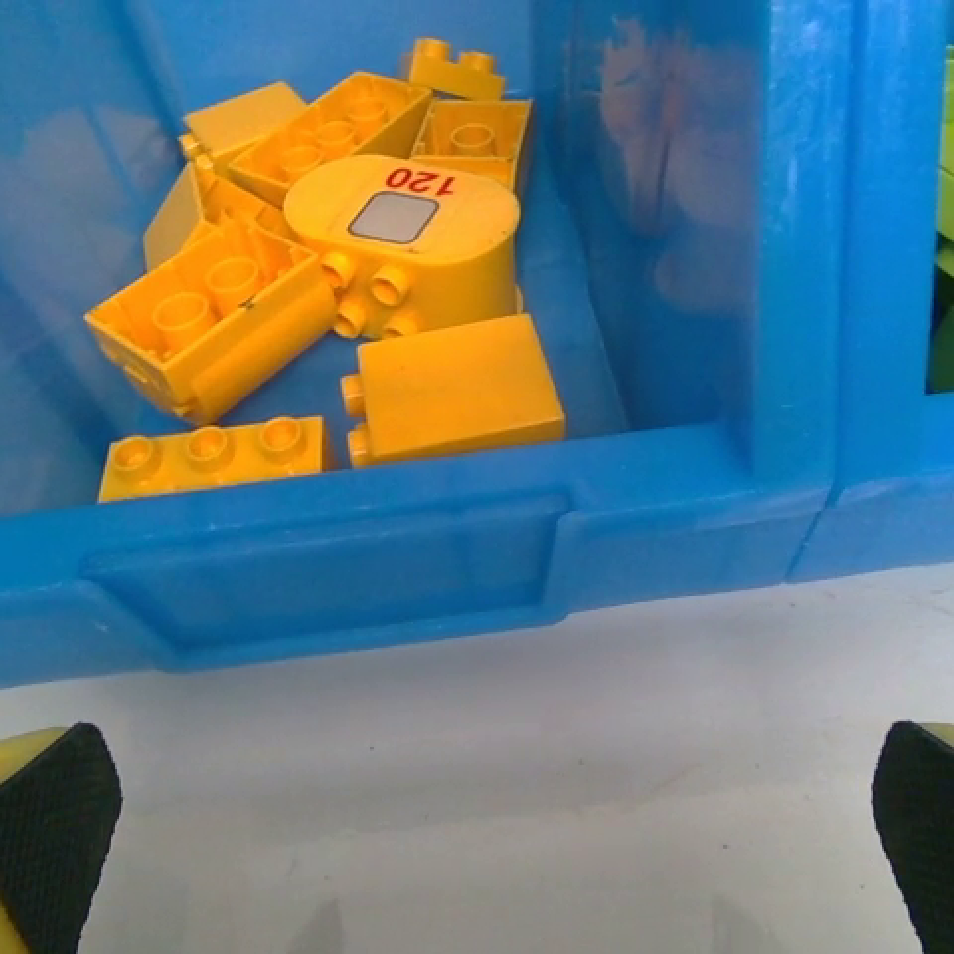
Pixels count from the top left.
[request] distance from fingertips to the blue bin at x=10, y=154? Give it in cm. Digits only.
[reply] 15.9
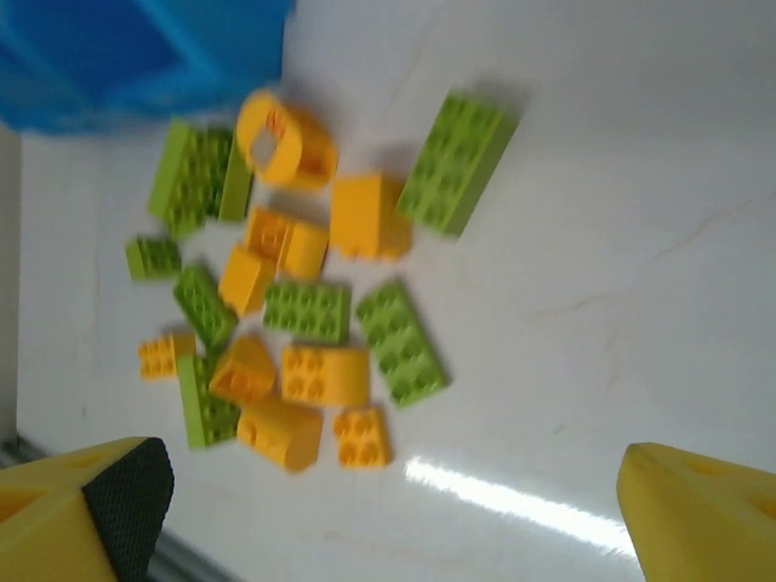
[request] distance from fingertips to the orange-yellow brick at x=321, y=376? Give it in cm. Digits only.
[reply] 18.4
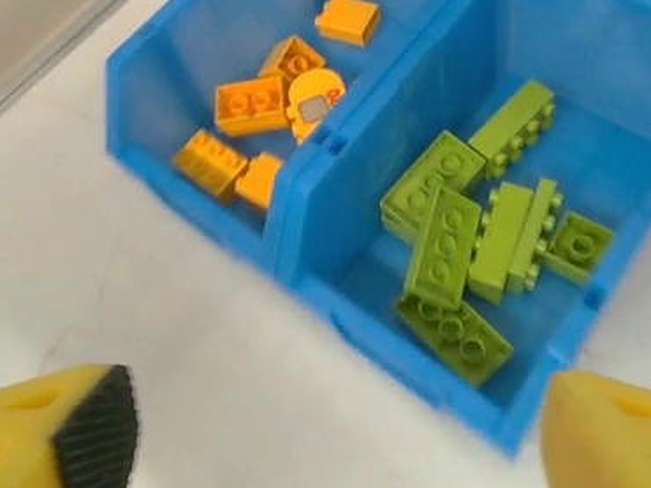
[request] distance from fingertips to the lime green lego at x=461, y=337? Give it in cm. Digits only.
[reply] 30.9
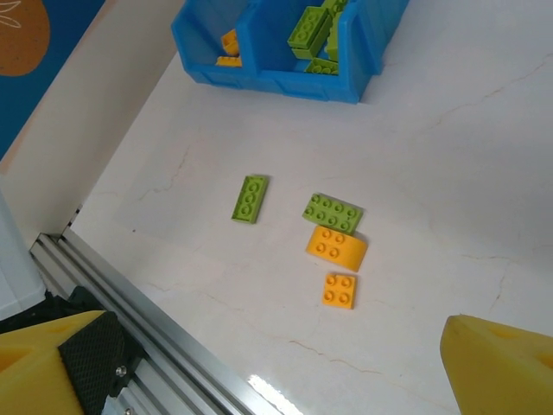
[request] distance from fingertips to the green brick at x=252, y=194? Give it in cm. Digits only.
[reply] 35.9
